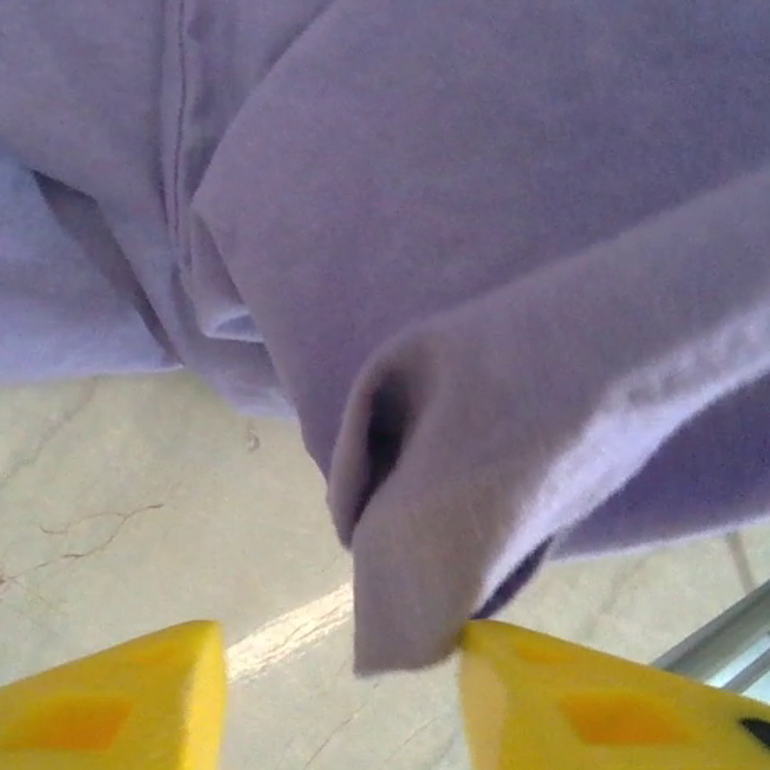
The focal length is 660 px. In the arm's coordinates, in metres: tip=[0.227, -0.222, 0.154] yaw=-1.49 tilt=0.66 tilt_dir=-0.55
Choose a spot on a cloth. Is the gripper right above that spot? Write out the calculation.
Cloth: pixel (370, 160)
Where the gripper would land: (170, 538)
Gap right in the picture ~ 0.016 m
Gap up in the picture ~ 0.082 m
Picture right, in the arm's axes = (cos(yaw), sin(yaw)) = (cos(-1.49), sin(-1.49)) = (0.081, -0.997)
Picture up, in the arm's axes = (-sin(yaw), cos(yaw)) = (0.997, 0.081)
Move = gap right * picture right + gap up * picture up = 0.016 * (0.081, -0.997) + 0.082 * (0.997, 0.081) = (0.083, -0.009) m
New position = tip + move = (0.227, -0.222) + (0.083, -0.009) = (0.310, -0.231) m
Distance to move = sqrt(0.083**2 + (-0.009)**2) = 0.083 m
Lined up (within 0.02 m)? 0.083 >= 0.02, so no
